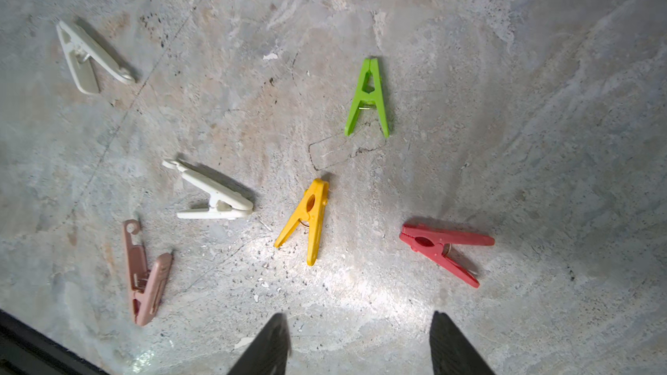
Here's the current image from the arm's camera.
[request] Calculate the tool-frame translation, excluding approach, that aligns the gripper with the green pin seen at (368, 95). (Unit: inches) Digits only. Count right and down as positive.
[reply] 0.3, -2.2
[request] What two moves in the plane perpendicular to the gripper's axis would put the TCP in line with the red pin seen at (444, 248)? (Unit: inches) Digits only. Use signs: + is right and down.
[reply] 2.2, 1.0
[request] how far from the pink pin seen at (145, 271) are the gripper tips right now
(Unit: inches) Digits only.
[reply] 8.4
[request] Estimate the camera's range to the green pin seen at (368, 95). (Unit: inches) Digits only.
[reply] 6.8
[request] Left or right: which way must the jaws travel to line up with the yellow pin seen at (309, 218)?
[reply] left
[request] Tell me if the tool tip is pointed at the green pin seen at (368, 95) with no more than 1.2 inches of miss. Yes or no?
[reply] No.
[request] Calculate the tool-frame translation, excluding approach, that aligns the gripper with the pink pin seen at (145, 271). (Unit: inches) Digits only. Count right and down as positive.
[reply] -6.8, 2.9
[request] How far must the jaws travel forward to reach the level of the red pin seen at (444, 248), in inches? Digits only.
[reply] 2.8
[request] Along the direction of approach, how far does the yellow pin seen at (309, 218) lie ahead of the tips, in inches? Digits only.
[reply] 3.5
